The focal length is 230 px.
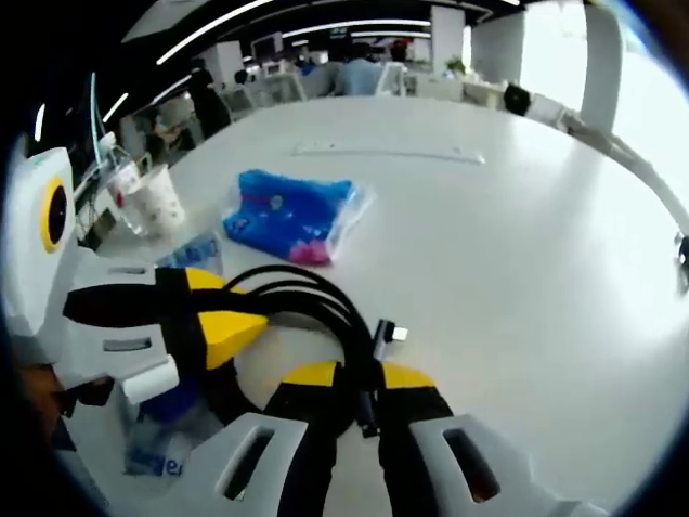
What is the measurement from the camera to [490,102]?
239.1 centimetres

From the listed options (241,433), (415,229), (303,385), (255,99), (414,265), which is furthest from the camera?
(255,99)

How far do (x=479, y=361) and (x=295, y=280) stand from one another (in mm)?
132

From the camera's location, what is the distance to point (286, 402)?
67 millimetres

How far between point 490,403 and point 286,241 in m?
0.191

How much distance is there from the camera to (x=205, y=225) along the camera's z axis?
9.43 inches

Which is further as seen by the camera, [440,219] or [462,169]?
[462,169]

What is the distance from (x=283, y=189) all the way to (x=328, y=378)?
0.178m

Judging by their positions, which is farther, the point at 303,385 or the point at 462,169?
the point at 462,169

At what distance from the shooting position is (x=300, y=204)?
0.669ft

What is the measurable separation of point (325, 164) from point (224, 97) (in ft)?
9.703

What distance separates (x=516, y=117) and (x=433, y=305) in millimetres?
873

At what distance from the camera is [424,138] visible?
1.118 ft

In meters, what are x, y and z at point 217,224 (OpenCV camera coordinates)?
(-0.149, -0.039, 0.236)

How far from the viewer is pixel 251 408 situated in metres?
0.113

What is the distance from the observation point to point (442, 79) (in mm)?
1978

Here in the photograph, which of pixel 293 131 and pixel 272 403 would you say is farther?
pixel 293 131

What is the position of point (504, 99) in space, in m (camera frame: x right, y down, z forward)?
(1.476, -1.522, 1.361)

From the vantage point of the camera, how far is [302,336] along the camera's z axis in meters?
0.140

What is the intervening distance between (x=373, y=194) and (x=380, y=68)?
186.4 cm

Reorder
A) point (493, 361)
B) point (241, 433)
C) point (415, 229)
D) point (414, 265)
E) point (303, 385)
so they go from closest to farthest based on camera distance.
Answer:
point (241, 433) → point (303, 385) → point (493, 361) → point (414, 265) → point (415, 229)

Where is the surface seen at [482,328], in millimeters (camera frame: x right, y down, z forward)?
(90, 46, 126)

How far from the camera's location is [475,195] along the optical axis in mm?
220
